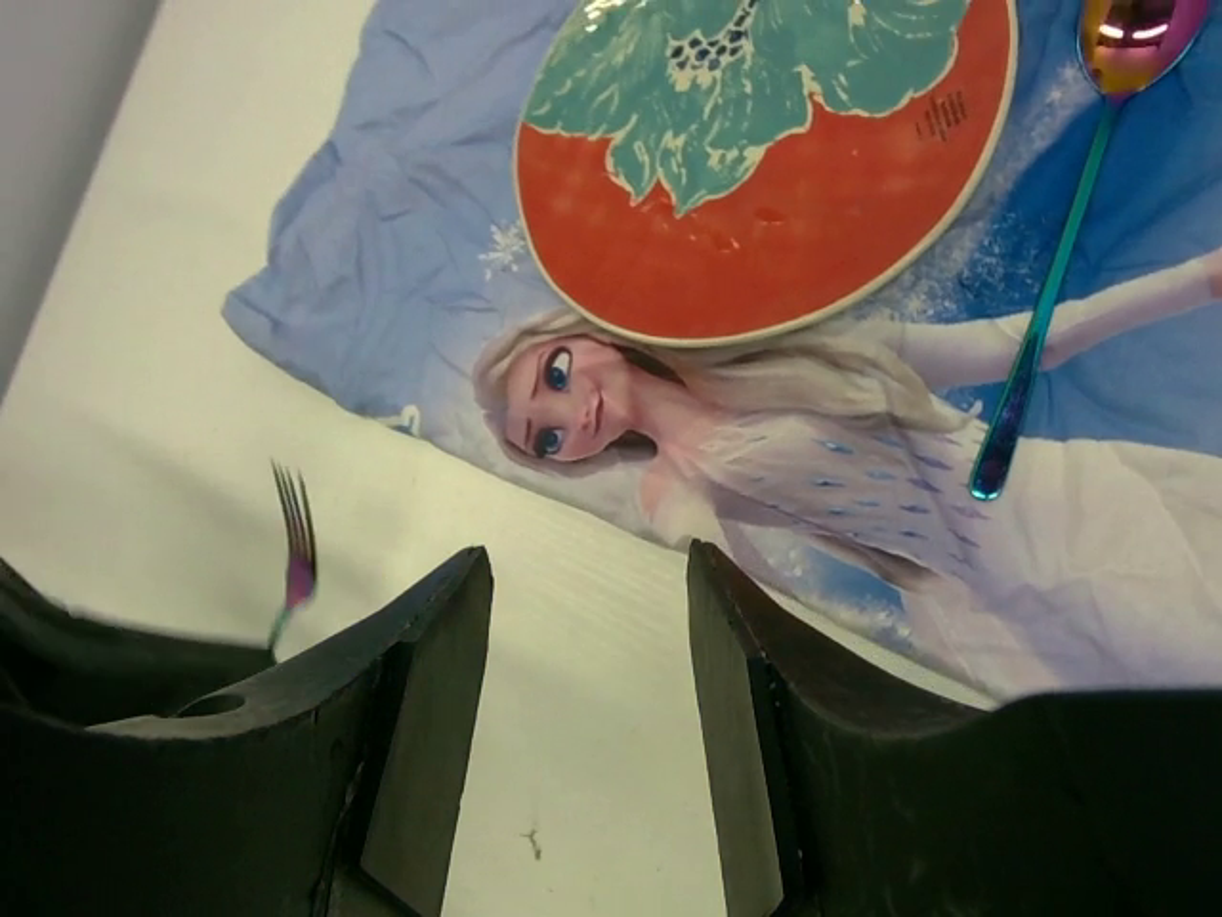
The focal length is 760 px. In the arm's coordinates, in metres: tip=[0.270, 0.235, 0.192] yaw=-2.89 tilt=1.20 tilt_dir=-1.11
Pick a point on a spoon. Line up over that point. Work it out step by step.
Spoon: at (1131, 39)
Where the gripper would land: (797, 614)
Offset right in the image ≈ 0.136 m
Offset up in the image ≈ 0.189 m
Image right, in the arm's axes = (cos(yaw), sin(yaw)) = (cos(-2.89), sin(-2.89)) = (-0.969, -0.249)
Image up, in the arm's axes = (-sin(yaw), cos(yaw)) = (0.249, -0.969)
Move = offset right * image right + offset up * image up = 0.136 * (-0.969, -0.249) + 0.189 * (0.249, -0.969) = (-0.085, -0.217) m
Target = tip + move = (0.270, 0.235) + (-0.085, -0.217) = (0.185, 0.018) m
Length of the move = sqrt((-0.085)^2 + (-0.217)^2) = 0.233 m
Lined up before moving (within 0.02 m)? 0.233 >= 0.02, so no
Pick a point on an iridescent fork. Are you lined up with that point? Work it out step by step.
Iridescent fork: at (294, 501)
Where the gripper would land: (797, 614)
Offset right in the image ≈ -0.279 m
Offset up in the image ≈ 0.074 m
Image right, in the arm's axes = (cos(yaw), sin(yaw)) = (cos(-2.89), sin(-2.89)) = (-0.969, -0.249)
Image up, in the arm's axes = (-sin(yaw), cos(yaw)) = (0.249, -0.969)
Move = offset right * image right + offset up * image up = -0.279 * (-0.969, -0.249) + 0.074 * (0.249, -0.969) = (0.289, -0.002) m
Target = tip + move = (0.270, 0.235) + (0.289, -0.002) = (0.559, 0.233) m
Length of the move = sqrt(0.289^2 + (-0.002)^2) = 0.289 m
Lined up (within 0.02 m)? 0.289 >= 0.02, so no
